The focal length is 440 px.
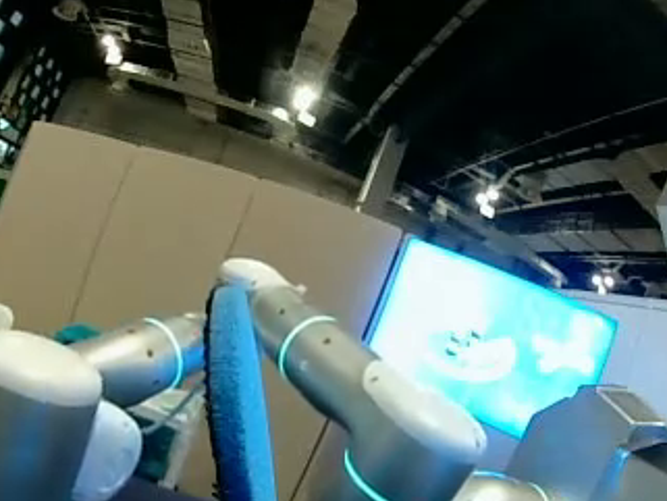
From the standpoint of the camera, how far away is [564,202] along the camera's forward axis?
632.5cm

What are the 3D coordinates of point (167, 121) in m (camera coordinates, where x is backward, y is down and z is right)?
(-7.097, -2.373, -2.765)

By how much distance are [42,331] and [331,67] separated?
497.6cm

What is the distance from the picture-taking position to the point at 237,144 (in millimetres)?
7192

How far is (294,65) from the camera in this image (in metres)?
5.977

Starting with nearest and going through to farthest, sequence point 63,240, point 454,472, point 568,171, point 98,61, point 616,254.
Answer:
point 454,472 < point 63,240 < point 568,171 < point 616,254 < point 98,61

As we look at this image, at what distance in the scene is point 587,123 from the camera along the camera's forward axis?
4.630m

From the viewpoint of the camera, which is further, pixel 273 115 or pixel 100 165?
pixel 273 115

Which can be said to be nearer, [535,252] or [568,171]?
[568,171]

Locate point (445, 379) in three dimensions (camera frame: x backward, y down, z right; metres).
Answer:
(-1.862, 0.552, 0.512)

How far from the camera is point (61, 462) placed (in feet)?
0.676

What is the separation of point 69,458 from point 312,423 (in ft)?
6.875

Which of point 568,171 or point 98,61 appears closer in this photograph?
point 568,171

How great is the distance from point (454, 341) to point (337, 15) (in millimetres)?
4196

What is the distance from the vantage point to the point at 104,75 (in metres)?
7.014

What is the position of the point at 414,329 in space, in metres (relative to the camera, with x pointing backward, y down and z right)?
(-1.992, 0.353, 0.379)

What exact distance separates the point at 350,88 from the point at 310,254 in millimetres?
4678

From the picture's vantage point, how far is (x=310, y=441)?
2.149 m

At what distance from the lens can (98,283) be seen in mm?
2244

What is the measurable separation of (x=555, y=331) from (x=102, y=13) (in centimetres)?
753.3

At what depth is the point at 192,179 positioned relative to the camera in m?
2.351

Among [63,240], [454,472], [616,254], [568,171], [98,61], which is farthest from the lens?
[98,61]

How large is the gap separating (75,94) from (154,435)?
757.7cm
